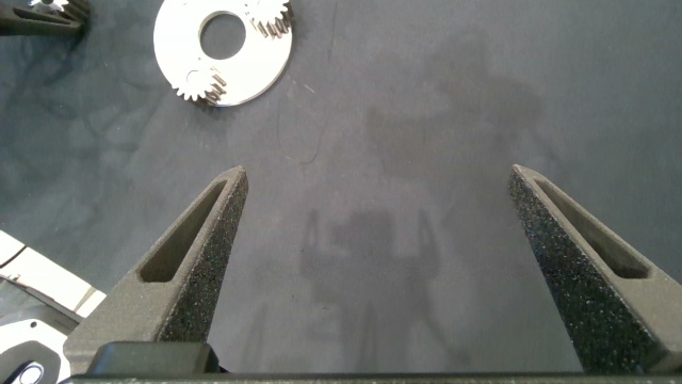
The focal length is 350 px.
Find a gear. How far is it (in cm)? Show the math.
Location: (266, 19)
Edges: (249, 19), (291, 19)
Size in pixels = 291 - 249 = 42 px
True size ≈ 3.9 cm
Depth = focal length * true size / size in pixels = 350 * 3.9 / 42 = 32.5 cm
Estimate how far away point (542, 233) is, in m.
0.103
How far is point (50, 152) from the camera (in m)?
0.354
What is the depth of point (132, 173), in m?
0.347
